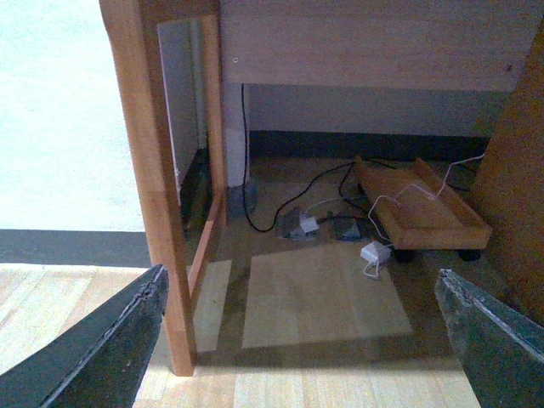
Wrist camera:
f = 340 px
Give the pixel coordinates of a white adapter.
(x=374, y=252)
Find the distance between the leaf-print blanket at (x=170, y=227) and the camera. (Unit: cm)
not in the image
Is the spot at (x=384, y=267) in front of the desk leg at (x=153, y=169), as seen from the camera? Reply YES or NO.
NO
